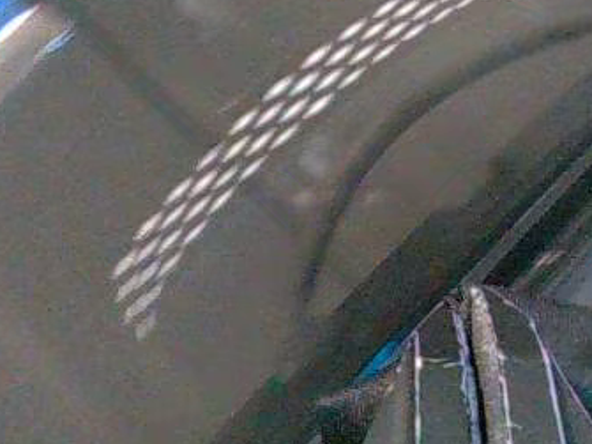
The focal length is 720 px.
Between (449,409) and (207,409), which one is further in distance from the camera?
(207,409)

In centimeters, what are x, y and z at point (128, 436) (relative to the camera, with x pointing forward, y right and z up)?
(32.3, -7.3, -9.5)

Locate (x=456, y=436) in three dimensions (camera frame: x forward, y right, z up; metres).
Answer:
(0.073, 0.017, -0.022)

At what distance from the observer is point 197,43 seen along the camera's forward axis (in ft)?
1.072

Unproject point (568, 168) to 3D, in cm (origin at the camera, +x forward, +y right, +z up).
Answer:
(39.1, 15.5, 3.0)

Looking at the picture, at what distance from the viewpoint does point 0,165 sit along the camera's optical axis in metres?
0.310

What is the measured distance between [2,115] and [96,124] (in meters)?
0.036

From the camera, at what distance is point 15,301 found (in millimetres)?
312

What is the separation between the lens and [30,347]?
1.029ft

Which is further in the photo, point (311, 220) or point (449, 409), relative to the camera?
point (311, 220)

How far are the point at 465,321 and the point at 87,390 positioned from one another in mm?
263

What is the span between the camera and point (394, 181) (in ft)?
1.177

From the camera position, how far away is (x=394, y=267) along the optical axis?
360 mm

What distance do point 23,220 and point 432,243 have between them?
0.192 meters

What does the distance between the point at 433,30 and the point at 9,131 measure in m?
0.206

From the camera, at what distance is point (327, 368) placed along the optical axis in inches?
13.78

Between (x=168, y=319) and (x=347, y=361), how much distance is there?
90 millimetres

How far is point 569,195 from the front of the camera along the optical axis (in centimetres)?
38.6

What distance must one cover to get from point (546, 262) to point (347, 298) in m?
0.115

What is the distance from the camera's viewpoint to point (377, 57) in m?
0.354

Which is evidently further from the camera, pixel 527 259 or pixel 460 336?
pixel 527 259
